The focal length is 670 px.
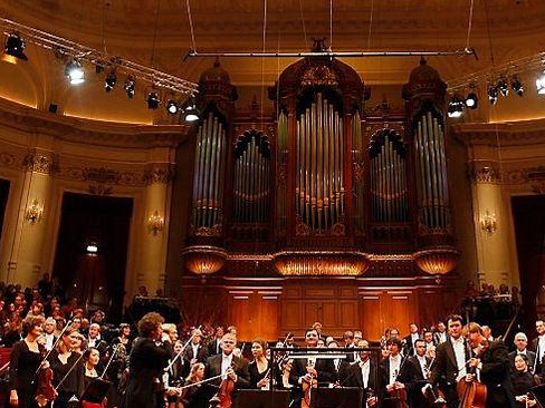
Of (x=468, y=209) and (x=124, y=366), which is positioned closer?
(x=124, y=366)

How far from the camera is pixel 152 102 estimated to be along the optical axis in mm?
11585

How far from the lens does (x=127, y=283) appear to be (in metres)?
13.5

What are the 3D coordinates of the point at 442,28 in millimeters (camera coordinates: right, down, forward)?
(3700, -3817, 14055)

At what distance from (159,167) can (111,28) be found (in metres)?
3.33

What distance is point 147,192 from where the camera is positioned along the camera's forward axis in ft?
45.5

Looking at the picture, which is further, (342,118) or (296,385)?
(342,118)

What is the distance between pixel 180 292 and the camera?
1265cm

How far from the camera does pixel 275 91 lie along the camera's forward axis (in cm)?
1301

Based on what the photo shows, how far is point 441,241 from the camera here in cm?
1159

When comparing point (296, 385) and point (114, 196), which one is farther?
point (114, 196)

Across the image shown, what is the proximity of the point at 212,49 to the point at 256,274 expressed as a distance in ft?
17.5

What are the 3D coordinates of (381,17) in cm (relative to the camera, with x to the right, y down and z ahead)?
(237, -407, 1417)

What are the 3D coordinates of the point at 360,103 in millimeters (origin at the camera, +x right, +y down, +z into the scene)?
(1710, -1967, 12796)

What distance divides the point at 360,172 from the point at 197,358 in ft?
19.8

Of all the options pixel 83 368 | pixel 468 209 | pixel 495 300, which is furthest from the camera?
pixel 468 209

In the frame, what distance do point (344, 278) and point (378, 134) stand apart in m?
2.94

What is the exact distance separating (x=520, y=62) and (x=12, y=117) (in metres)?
9.86

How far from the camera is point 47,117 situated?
13785 millimetres

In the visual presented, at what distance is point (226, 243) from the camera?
481 inches

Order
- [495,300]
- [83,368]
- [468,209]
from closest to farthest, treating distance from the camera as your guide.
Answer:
[83,368] < [495,300] < [468,209]

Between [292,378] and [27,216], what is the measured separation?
8.08 metres

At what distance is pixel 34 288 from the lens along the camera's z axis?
1306 cm
